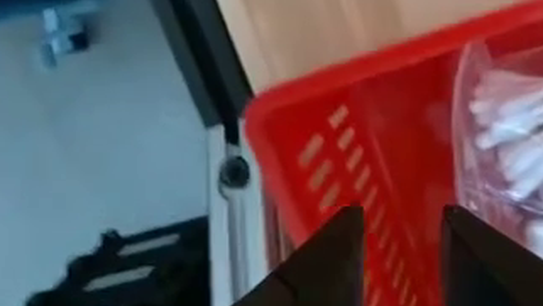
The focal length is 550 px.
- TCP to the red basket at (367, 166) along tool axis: 2.2 in.
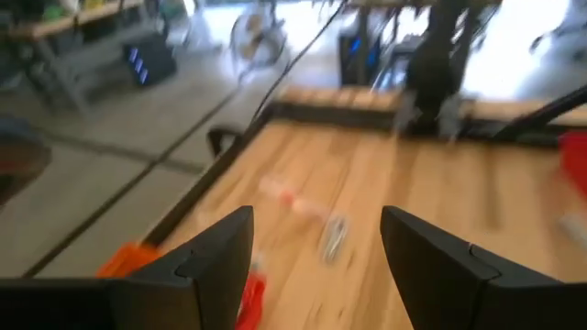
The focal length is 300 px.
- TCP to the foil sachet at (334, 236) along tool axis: 11.6 in.
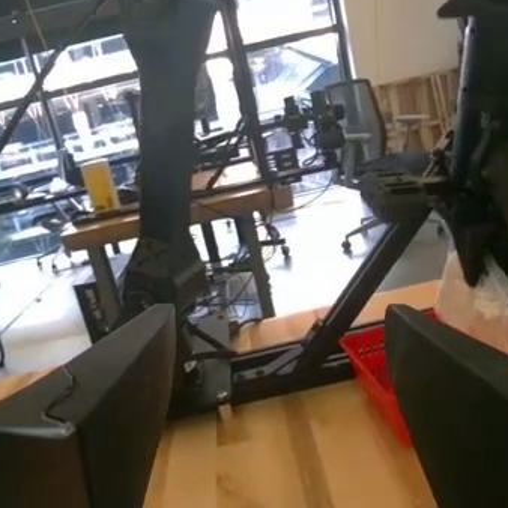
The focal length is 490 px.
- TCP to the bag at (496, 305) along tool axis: 10.9 in.
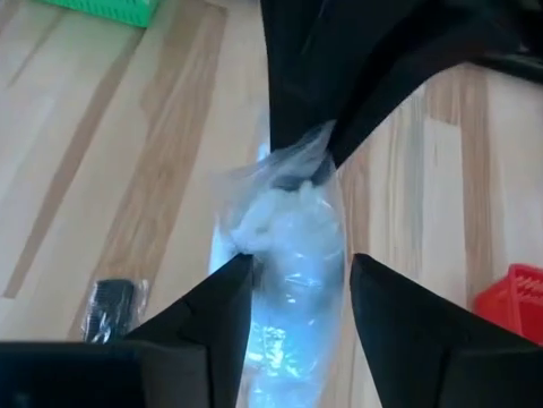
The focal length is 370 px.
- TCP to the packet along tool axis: 0.2 in.
